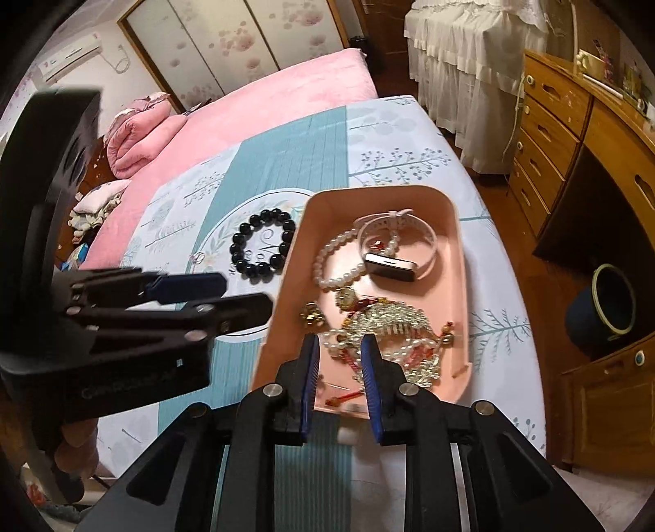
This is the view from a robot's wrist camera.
(1) The surface at x=449, y=86 is how far from the pink tray at x=459, y=262 (mm)? Roughly is fine. Return JSON.
Solution: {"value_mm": 1378}
(2) the surface at x=262, y=363 or the surface at x=518, y=185 nearer to camera
Return JSON.
Solution: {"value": "surface at x=262, y=363"}
(3) Estimate depth: the pink tray at x=459, y=262. (Unit: mm) Roughly is fine. Return JSON.
Solution: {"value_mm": 159}
(4) the surface at x=200, y=294 or the surface at x=545, y=241 nearer to camera
Return JSON.
Solution: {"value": "surface at x=200, y=294"}
(5) In the actual world, the surface at x=200, y=294 is how far from the surface at x=539, y=286 (mm)? Roughly is fine. Return JSON.
Solution: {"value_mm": 1066}
